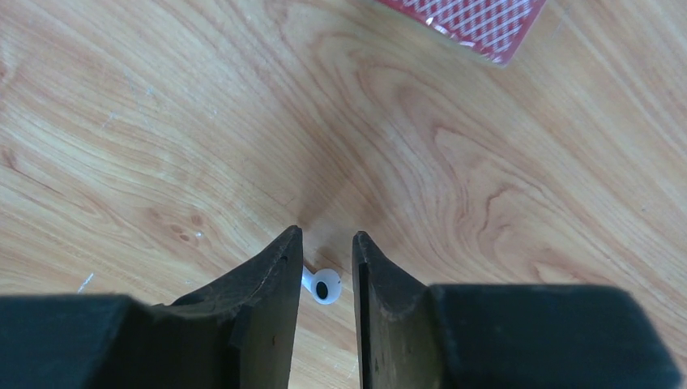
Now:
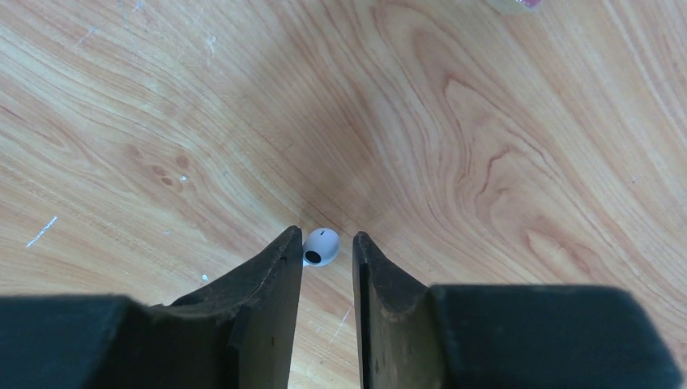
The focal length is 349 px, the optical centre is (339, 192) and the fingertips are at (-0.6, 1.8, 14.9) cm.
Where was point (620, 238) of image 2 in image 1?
[638, 265]
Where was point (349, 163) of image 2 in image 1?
[349, 211]
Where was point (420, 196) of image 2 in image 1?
[421, 237]
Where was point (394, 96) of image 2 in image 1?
[386, 147]
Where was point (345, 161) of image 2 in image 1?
[345, 210]
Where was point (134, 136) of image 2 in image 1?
[153, 201]
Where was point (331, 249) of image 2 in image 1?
[336, 286]
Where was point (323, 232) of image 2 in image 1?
[328, 273]
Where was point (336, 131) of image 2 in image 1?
[333, 183]
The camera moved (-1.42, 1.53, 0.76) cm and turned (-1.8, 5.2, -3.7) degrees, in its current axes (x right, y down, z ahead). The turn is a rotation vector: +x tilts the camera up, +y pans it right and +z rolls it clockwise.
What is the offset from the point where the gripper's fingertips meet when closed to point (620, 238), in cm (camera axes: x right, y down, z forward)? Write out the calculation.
In image 1: (638, 265)
Lens distortion: small
Corrected for the turn = (638, 265) rotated by (1.8, -5.2, 3.7) degrees = (581, 266)
Disparity in x = 581 - 620 = -39 px
Pixels from centre = 581 - 339 = 242 px
Depth = (focal length * move right - pixels from centre * move ahead) / disparity = (349 * (-1.42) - 242 * 0.76) / (-39) = (-495.58 - 183.92) / (-39) = -679.5 / (-39) = 17.4 cm
Right of the camera ≈ 14.2 cm
Down from the camera ≈ 2.3 cm
From the fingertips = (right, down, depth) - fingertips = (14.2, 2.3, 17.4) - (-0.6, 1.8, 14.9) = (14.8, 0.5, 2.5) cm
Would closing now pinch that exact spot? no
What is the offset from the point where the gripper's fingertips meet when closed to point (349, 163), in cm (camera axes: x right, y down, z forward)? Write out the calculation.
In image 1: (349, 211)
Lens distortion: small
Corrected for the turn = (349, 211) rotated by (1.8, -5.2, 3.7) degrees = (316, 200)
Disparity in y = 200 - 163 = 37 px
Pixels from centre = 200 - 192 = 8 px
Depth = (focal length * move down - pixels from centre * move ahead) / disparity = (349 * 1.53 - 8 * 0.76) / 37 = (533.97 - 6.08) / 37 = 527.89 / 37 = 14.3 cm
Right of the camera = (x - centre x) * depth / focal length = (349 - 339) * 14.3 / 349 = 0.4 cm
Down from the camera = (y - centre y) * depth / focal length = (163 - 192) * 14.3 / 349 = -1.2 cm
From the fingertips = (right, down, depth) - fingertips = (0.4, -1.2, 14.3) - (-0.6, 1.8, 14.9) = (1.0, -3.0, -0.6) cm
Would closing now pinch that exact spot? no
